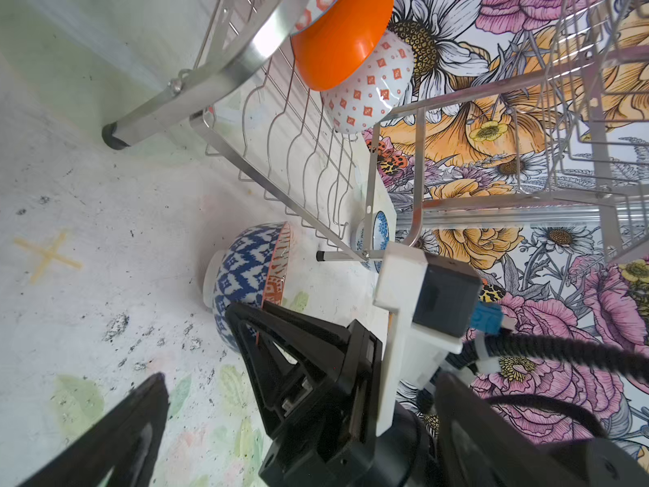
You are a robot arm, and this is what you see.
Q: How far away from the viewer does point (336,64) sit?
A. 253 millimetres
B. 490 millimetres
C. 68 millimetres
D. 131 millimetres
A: A
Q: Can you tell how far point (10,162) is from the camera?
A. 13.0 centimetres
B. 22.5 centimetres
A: A
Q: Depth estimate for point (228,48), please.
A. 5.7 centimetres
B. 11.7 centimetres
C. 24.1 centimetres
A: B
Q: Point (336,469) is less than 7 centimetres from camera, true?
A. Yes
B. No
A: B
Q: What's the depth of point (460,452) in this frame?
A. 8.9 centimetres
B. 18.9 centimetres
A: A
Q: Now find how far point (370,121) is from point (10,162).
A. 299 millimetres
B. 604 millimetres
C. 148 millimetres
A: A
